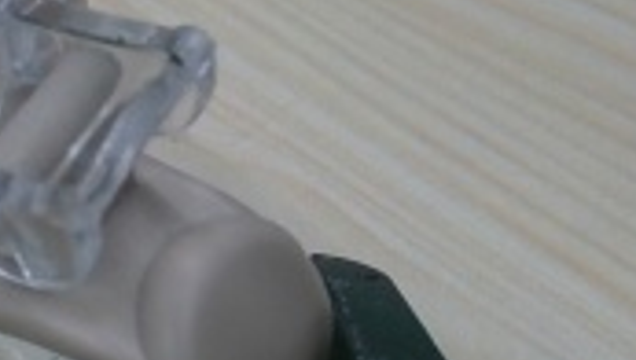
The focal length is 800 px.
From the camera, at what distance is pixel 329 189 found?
18.0 cm

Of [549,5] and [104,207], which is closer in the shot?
[104,207]

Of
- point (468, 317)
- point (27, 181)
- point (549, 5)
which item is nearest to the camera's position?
point (27, 181)

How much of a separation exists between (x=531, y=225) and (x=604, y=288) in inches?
0.76

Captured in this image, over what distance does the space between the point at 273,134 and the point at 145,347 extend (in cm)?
11.7

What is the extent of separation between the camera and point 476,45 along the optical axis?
21.2cm

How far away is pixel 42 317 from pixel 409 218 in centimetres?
11.0

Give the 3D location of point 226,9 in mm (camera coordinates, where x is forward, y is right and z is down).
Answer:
(214, -25, -44)

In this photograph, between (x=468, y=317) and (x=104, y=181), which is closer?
(x=104, y=181)

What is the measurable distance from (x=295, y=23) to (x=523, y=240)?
81 mm

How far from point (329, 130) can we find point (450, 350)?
0.060m

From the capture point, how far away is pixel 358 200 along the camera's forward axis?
7.05 inches

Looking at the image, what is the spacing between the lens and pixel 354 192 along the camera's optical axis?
180mm

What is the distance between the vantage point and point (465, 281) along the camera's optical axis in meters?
0.169

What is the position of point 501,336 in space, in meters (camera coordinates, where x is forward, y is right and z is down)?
(0.161, 0.035, 0.031)

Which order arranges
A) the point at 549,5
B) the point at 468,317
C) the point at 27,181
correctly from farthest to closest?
1. the point at 549,5
2. the point at 468,317
3. the point at 27,181

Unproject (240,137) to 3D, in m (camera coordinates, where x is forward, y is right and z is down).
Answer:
(0.187, -0.018, -0.010)

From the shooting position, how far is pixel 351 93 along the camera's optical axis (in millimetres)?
199

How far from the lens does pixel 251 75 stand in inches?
7.86

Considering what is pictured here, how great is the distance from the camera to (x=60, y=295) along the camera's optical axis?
7.8 cm

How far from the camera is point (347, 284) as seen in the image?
3.85 inches

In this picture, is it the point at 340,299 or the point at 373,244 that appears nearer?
the point at 340,299
